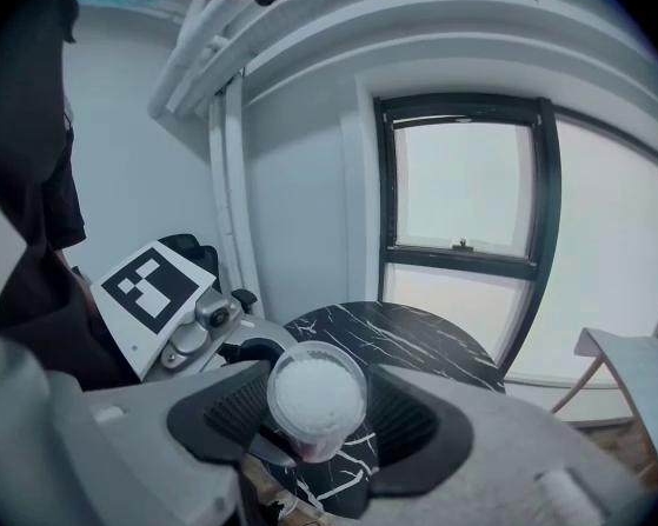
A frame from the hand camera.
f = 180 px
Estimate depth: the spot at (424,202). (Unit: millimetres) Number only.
928
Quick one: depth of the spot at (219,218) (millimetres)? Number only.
957
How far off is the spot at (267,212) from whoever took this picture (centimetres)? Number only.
103.8
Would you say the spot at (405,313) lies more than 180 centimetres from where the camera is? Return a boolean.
False
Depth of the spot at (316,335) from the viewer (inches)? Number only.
25.2
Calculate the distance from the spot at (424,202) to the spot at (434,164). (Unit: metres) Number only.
0.222
